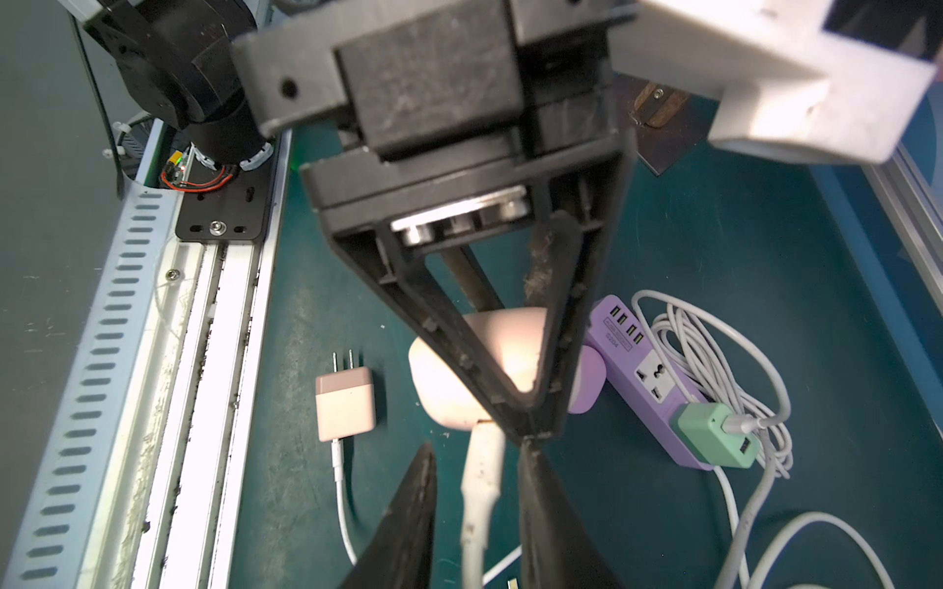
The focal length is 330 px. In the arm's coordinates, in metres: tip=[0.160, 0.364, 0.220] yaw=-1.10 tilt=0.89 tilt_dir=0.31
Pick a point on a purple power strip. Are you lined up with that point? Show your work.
Purple power strip: pixel (617, 338)
Going straight down, the gripper lands at: (473, 463)
Gap right in the picture ≈ 0.174 m
Gap up in the picture ≈ 0.086 m
Picture right, in the arm's axes = (cos(yaw), sin(yaw)) = (cos(-1.10), sin(-1.10)) = (0.454, -0.891)
Picture up, in the arm's axes = (-sin(yaw), cos(yaw)) = (0.891, 0.454)
Move = gap right × picture right + gap up × picture up = 0.174 × (0.454, -0.891) + 0.086 × (0.891, 0.454) = (0.156, -0.116) m
New position = tip + move = (0.160, 0.364) + (0.156, -0.116) = (0.316, 0.248) m
Length of the move = √(0.156² + (-0.116)²) = 0.194 m
Lined up (within 0.02 m)? 0.194 ≥ 0.02, so no
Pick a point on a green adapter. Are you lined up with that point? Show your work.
Green adapter: pixel (725, 448)
Going straight down, the gripper lands at: (473, 463)
Gap right in the picture ≈ 0.227 m
Gap up in the picture ≈ -0.002 m
Picture right, in the arm's axes = (cos(yaw), sin(yaw)) = (cos(-1.10), sin(-1.10)) = (0.454, -0.891)
Picture up, in the arm's axes = (-sin(yaw), cos(yaw)) = (0.891, 0.454)
Move = gap right × picture right + gap up × picture up = 0.227 × (0.454, -0.891) + (-0.002) × (0.891, 0.454) = (0.101, -0.203) m
New position = tip + move = (0.160, 0.364) + (0.101, -0.203) = (0.261, 0.161) m
Length of the move = √(0.101² + (-0.203)²) = 0.227 m
Lined up (within 0.02 m)? 0.227 ≥ 0.02, so no
